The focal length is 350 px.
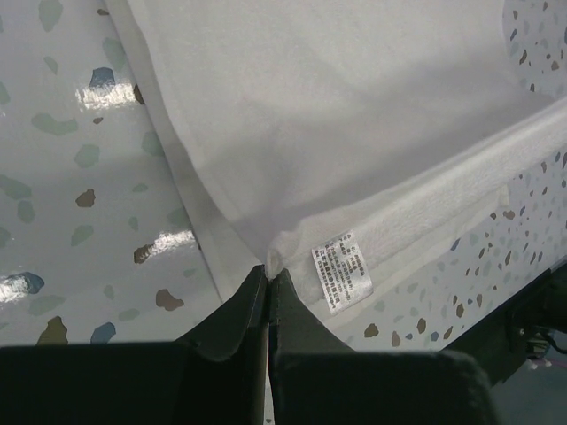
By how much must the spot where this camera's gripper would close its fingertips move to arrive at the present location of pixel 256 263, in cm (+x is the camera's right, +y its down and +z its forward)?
(-1.6, 1.0, 10.2)

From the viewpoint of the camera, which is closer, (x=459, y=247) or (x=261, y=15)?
(x=261, y=15)

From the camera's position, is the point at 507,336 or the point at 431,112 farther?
the point at 507,336

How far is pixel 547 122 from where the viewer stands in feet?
0.73

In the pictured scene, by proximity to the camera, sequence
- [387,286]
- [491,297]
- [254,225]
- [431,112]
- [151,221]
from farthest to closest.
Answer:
[491,297]
[387,286]
[431,112]
[254,225]
[151,221]

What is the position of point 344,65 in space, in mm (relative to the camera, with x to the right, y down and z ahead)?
(42, -114, 260)

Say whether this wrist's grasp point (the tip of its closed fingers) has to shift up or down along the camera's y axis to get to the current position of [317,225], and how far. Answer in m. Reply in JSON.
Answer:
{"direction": "up", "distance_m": 0.020}

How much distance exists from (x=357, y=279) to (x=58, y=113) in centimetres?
17.1

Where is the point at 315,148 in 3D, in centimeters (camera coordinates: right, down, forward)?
(1.9, -4.9, 25.1)

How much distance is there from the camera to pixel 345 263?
0.15m

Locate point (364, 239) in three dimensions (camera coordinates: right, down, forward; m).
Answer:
(0.035, 0.011, 0.162)

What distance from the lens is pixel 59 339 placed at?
0.632ft

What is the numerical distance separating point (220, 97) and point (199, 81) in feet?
0.05

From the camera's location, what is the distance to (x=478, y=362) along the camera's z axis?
44.6 cm

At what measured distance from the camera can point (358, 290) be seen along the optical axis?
0.16 m

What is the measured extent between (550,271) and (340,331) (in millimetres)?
428

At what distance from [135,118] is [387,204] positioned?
14.7 centimetres

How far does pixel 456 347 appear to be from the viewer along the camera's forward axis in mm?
418

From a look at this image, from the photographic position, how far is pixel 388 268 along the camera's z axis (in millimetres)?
329

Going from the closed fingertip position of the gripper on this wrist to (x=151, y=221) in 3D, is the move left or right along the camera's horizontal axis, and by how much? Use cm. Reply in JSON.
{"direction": "left", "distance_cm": 7.6}

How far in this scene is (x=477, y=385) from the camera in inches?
1.24

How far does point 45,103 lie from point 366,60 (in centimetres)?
21.9

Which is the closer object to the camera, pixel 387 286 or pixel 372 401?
pixel 372 401

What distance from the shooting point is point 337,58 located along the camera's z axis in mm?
256

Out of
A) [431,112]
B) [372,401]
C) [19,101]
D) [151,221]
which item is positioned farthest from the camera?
[431,112]

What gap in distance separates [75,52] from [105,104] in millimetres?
28

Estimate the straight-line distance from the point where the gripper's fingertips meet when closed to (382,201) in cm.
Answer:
6.4
